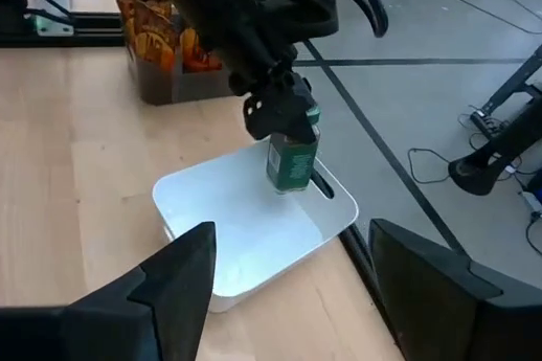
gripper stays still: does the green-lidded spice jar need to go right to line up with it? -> no
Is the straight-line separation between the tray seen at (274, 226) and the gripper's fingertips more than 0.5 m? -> no
